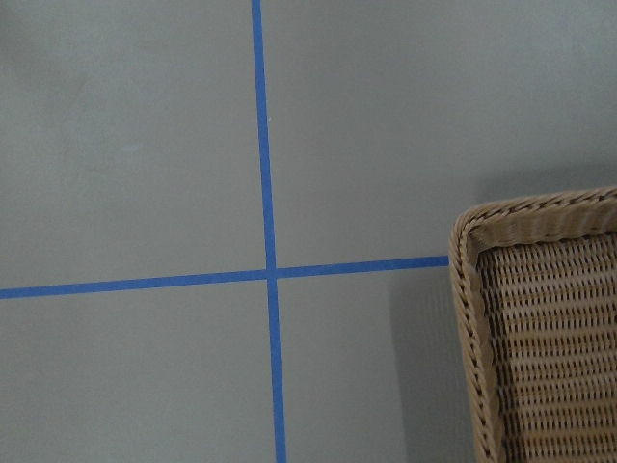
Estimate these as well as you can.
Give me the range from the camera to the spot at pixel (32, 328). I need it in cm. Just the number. 45.9
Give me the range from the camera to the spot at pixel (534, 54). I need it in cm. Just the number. 47.9
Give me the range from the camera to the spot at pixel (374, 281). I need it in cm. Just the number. 44.9
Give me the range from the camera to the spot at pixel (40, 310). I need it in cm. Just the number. 46.1
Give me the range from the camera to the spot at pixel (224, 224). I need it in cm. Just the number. 46.7
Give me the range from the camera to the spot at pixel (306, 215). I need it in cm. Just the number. 46.4
